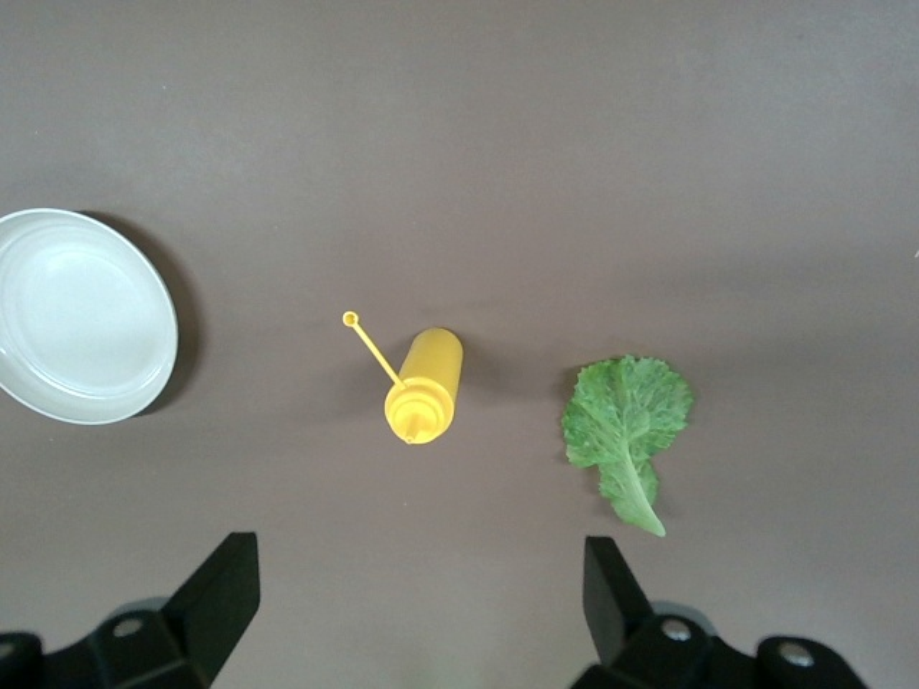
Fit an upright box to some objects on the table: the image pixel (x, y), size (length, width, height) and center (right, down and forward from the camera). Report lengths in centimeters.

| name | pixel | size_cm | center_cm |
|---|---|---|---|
| yellow squeeze bottle | [420, 406] | [9.8, 4.4, 15.6] | [-4.7, 1.2, 43.0] |
| green lettuce leaf | [625, 411] | [14.9, 10.6, 3.4] | [14.7, 8.5, 50.4] |

